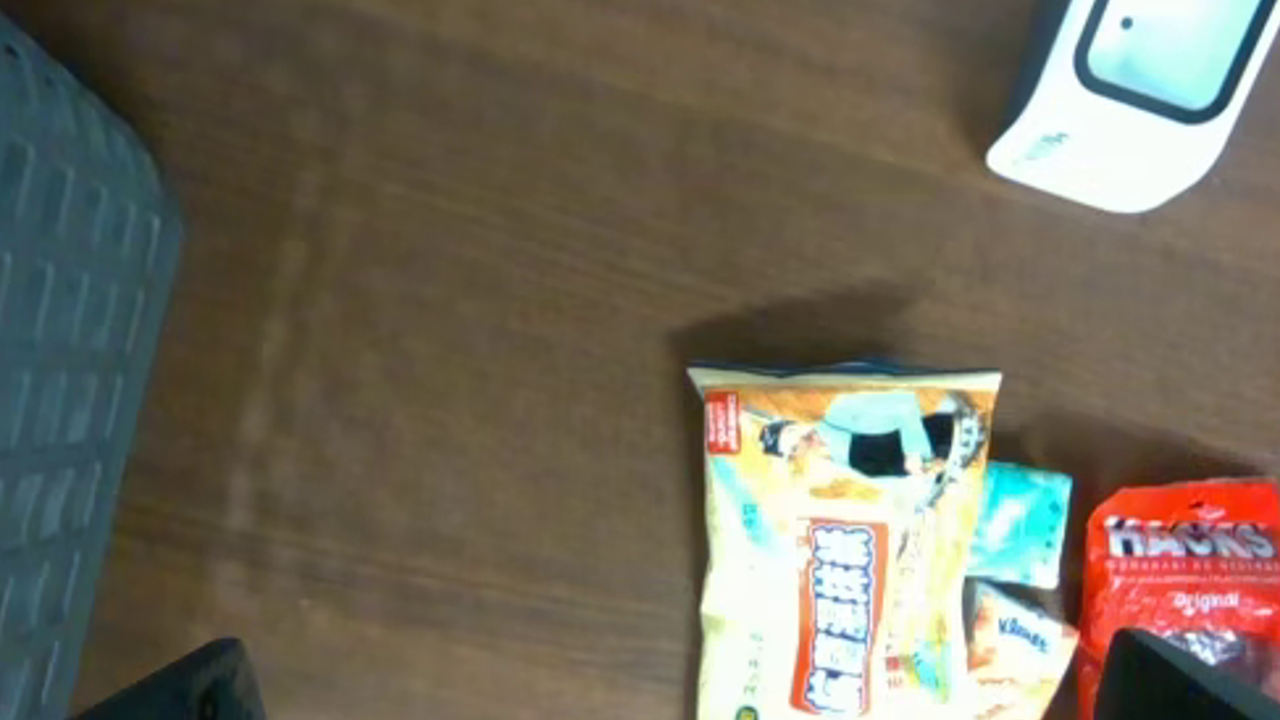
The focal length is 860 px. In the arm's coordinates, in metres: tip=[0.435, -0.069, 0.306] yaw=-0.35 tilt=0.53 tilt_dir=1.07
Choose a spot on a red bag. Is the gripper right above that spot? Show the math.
Red bag: pixel (1189, 540)
Going straight down, the gripper lands at: (624, 495)
Error right in the picture ≈ 0.266 m
Error up in the picture ≈ -0.018 m
Picture right, in the arm's axes = (cos(yaw), sin(yaw)) = (cos(-0.35), sin(-0.35)) = (0.939, -0.343)
Picture up, in the arm's axes = (-sin(yaw), cos(yaw)) = (0.343, 0.939)
Move = error right × picture right + error up × picture up = 0.266 × (0.939, -0.343) + (-0.018) × (0.343, 0.939) = (0.244, -0.108) m
Target = tip + move = (0.435, -0.069) + (0.244, -0.108) = (0.679, -0.177) m
Length of the move = √(0.244² + (-0.108)²) = 0.267 m
Lined up (within 0.02 m)? 0.267 ≥ 0.02, so no
